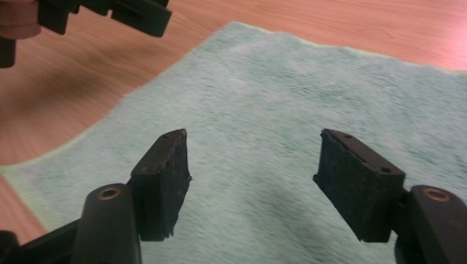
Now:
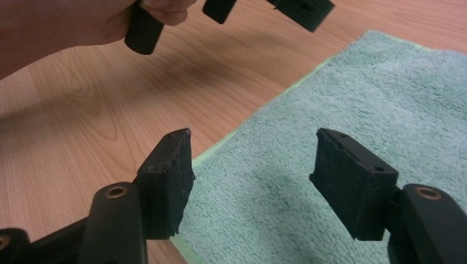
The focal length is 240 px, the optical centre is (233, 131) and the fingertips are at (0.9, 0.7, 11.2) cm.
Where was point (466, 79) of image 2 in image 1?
[281, 52]
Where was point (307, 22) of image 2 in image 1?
[150, 28]
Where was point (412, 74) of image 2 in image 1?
[249, 52]
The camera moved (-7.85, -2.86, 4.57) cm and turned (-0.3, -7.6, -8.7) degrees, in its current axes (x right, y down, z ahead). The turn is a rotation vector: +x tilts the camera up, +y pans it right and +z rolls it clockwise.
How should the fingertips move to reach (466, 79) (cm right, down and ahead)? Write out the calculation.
Same point in image 1: (281, 52)
Lens distortion: small
Without the rotation = (281, 52) rotated by (0.3, 7.6, 8.7) degrees = (327, 58)
Parallax in x = 327 - 466 = -139 px
Pixels from centre = 327 - 233 = 94 px
Depth = (focal length * move right - pixels from centre * move ahead) / parallax = (240 * (-7.85) - 94 * 4.57) / (-139) = (-1884 - 429.58) / (-139) = -2313.58 / (-139) = 16.6 cm
Right of the camera = (x - centre x) * depth / focal length = (466 - 233) * 16.6 / 240 = 16.1 cm
Down from the camera = (y - centre y) * depth / focal length = (79 - 131) * 16.6 / 240 = -3.6 cm
Offset = (right, down, depth) - fingertips = (16.1, -3.6, 16.6) - (0.9, 0.7, 11.2) = (15.2, -4.3, 5.4) cm
Between the fingers? no
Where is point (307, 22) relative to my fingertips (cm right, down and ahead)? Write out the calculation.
Same point in image 1: (150, 28)
Lens distortion: small
Without the rotation = (150, 28) rotated by (0.3, 7.6, 8.7) degrees = (200, 21)
Parallax in x = 200 - 307 = -107 px
Pixels from centre = 200 - 233 = -33 px
Depth = (focal length * move right - pixels from centre * move ahead) / parallax = (240 * (-7.85) - (-33) * 4.57) / (-107) = (-1884 - (-150.81)) / (-107) = -1733.19 / (-107) = 16.2 cm
Right of the camera = (x - centre x) * depth / focal length = (307 - 233) * 16.2 / 240 = 5.0 cm
Down from the camera = (y - centre y) * depth / focal length = (22 - 131) * 16.2 / 240 = -7.4 cm
Offset = (right, down, depth) - fingertips = (5.0, -7.4, 16.2) - (0.9, 0.7, 11.2) = (4.1, -8.1, 5.0) cm
Between the fingers? no
